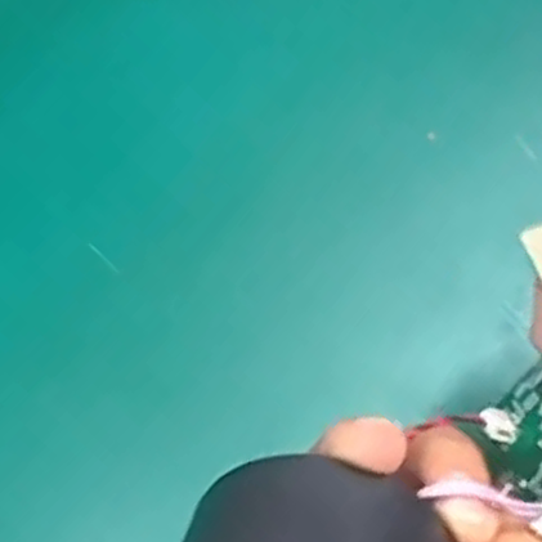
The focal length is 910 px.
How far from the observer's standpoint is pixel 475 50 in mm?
587

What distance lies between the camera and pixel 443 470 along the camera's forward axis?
0.578 ft

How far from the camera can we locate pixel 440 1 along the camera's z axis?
58.8cm

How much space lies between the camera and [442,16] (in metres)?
0.592

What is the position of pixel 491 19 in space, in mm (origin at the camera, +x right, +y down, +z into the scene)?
(145, -165, 585)

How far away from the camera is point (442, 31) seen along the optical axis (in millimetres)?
588

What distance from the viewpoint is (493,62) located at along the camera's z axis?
590 millimetres

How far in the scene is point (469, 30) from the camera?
0.588 m

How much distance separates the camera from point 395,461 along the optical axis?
16.4 centimetres

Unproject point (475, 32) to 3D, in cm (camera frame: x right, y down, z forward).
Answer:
(13.5, -15.7, 58.8)

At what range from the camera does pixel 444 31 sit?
1.929ft
